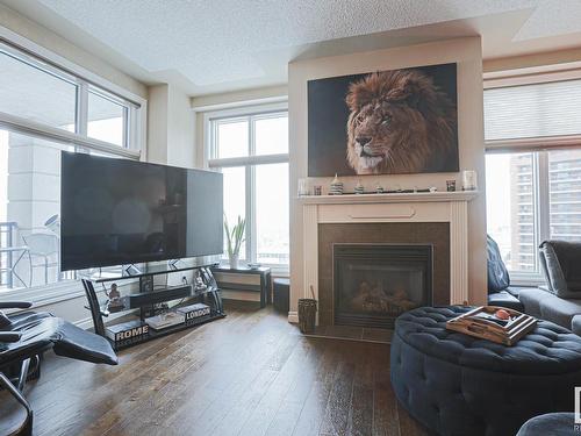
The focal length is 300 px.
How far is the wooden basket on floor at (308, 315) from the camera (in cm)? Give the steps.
Edges: (307, 298), (307, 333)
Actual size ≈ 35.8 cm
Apparent size = 333 - 298 = 35 px
Distance = focal length × actual size / apparent size = 300 × 35.8 / 35 = 306.9 cm
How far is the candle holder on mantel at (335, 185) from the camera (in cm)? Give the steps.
Edges: (336, 173), (336, 194)
Actual size ≈ 22.9 cm
Apparent size = 194 - 173 = 21 px
Distance = focal length × actual size / apparent size = 300 × 22.9 / 21 = 327.1 cm
